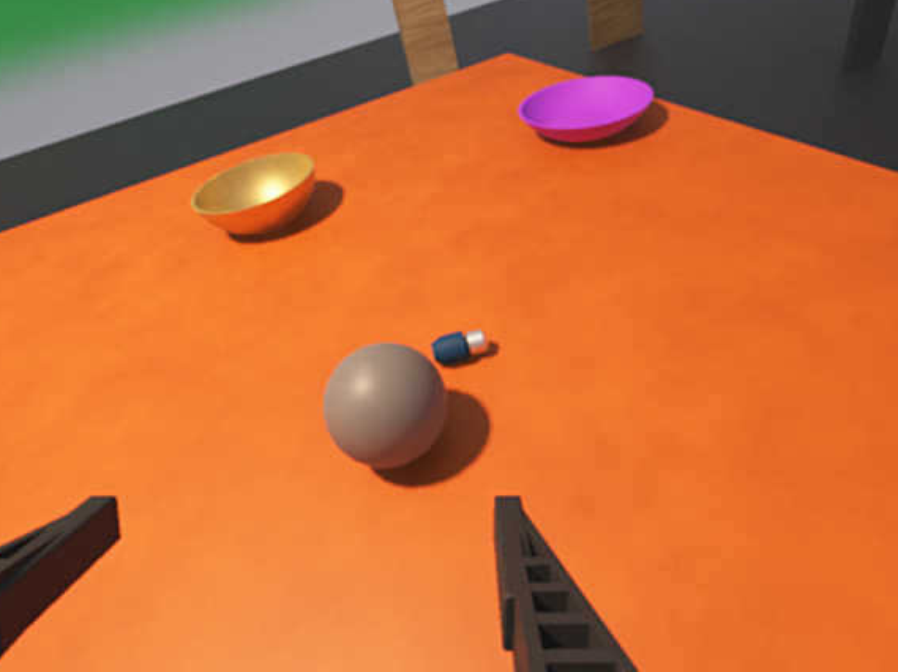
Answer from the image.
Figure out whether the plug lies left or right of the hand.
right
Would the hand remain short of the ball following a 0.2 metres forward move along its axis? Return a boolean.
false
If the end effector travels 0.1 metres straight along where it's pointed, does it stop short of the plug? Return a boolean.
true
Check whether the end effector's approach axis comes within 0.05 metres of the ball. Return a boolean.
true
